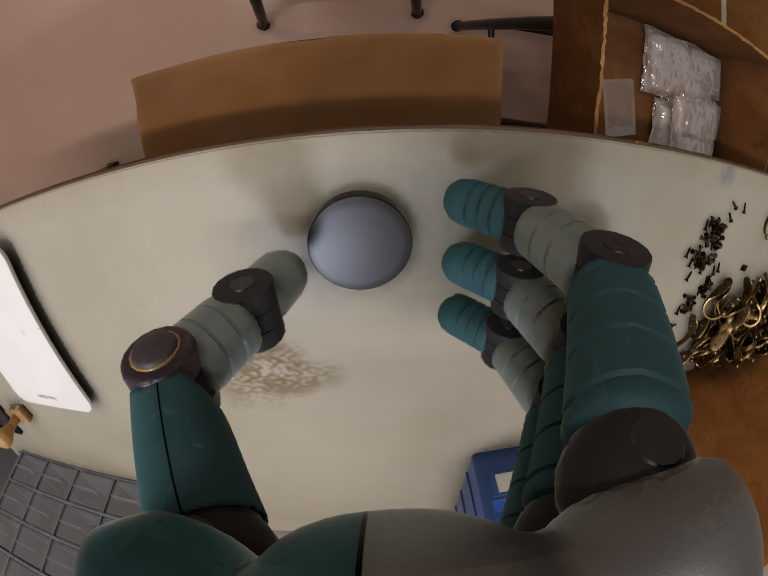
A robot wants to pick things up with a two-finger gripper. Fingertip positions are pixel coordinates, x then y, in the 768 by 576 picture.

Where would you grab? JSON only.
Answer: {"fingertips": [[293, 239], [426, 238]]}

